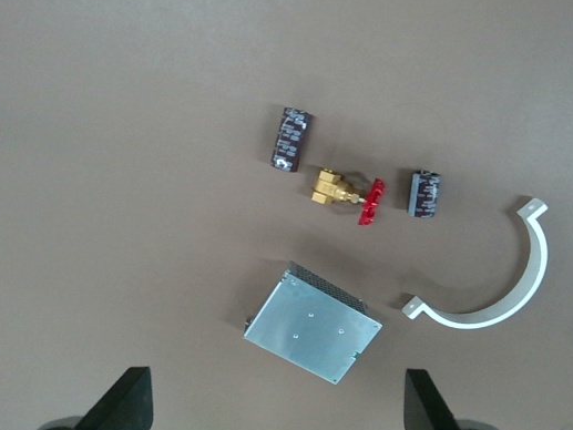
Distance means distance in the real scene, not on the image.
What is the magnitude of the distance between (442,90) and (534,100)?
0.330 ft

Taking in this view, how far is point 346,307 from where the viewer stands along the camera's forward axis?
480mm

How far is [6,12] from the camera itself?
0.43 meters

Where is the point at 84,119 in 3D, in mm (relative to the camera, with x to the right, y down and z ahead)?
(-210, -100, 459)

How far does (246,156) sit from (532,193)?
326mm

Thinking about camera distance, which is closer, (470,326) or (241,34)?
(241,34)

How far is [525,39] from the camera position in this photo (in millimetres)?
430

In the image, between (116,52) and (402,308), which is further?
(402,308)

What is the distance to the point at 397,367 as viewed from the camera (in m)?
0.55

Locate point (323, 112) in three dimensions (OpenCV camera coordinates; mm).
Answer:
(39, -108, 455)

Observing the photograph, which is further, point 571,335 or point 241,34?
point 571,335

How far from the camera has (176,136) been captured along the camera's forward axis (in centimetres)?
46.4

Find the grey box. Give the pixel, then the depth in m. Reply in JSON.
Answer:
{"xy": [313, 325], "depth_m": 0.487}

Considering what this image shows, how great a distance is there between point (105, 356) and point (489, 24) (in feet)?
1.91

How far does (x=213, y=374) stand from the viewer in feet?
1.81

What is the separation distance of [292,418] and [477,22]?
1.724 ft

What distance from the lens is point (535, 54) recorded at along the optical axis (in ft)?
1.43

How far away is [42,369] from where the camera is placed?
21.73 inches
